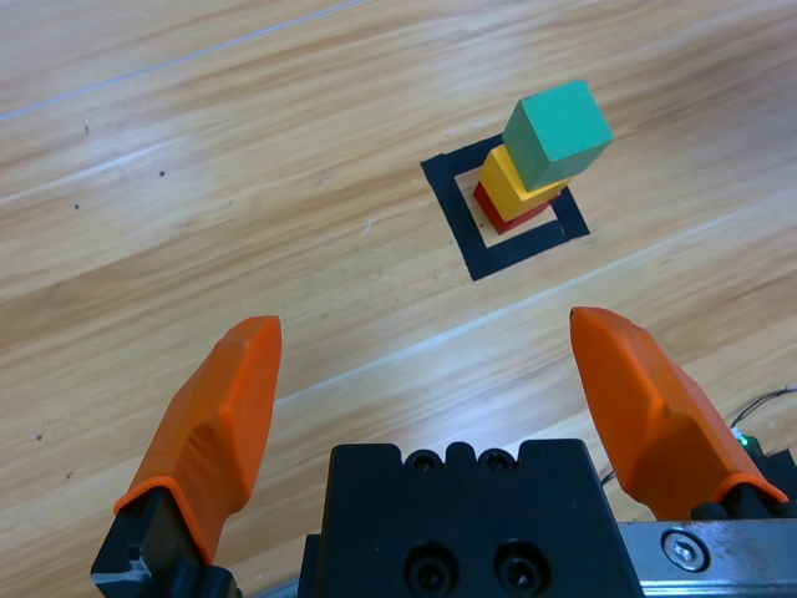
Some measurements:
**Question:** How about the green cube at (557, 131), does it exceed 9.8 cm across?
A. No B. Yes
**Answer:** A

